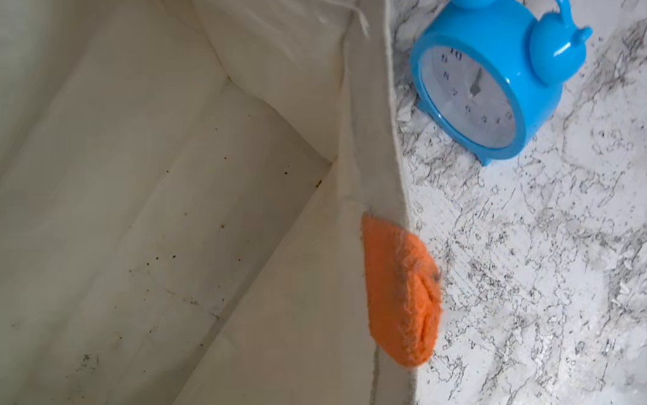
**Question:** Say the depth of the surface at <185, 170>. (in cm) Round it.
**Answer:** 35 centimetres from the camera.

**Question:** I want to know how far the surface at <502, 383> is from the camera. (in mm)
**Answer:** That's 292 millimetres.

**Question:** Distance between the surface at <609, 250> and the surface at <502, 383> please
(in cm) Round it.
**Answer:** About 14 centimetres, straight-line.

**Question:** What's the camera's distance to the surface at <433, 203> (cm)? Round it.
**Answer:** Estimated at 33 centimetres.

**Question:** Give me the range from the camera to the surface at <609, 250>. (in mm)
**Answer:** 309 millimetres, roughly.

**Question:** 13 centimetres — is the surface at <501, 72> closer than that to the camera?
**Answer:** no

